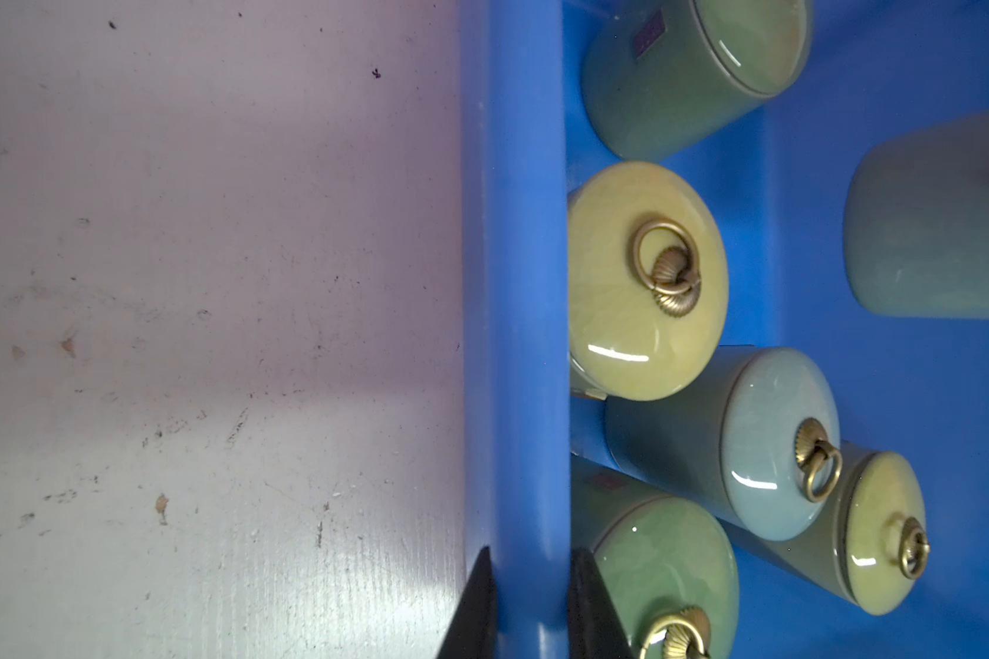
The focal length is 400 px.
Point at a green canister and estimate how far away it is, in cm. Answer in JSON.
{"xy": [682, 62], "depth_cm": 17.1}
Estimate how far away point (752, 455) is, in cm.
15.9
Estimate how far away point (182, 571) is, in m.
0.152
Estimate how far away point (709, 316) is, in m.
0.146
